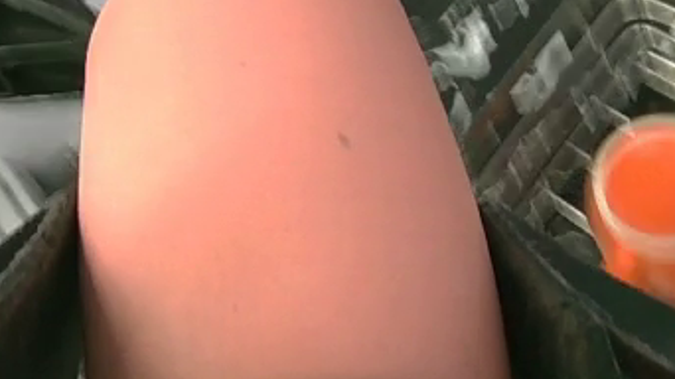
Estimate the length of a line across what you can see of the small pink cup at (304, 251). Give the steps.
True size ≈ 5.9 cm
Endpoints: (83, 265), (486, 241)
Size in the image = √((486 − 83)² + (265 − 241)²) = 404 px
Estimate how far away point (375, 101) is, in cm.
11.8
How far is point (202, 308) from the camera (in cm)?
9.4
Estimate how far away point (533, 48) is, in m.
0.51
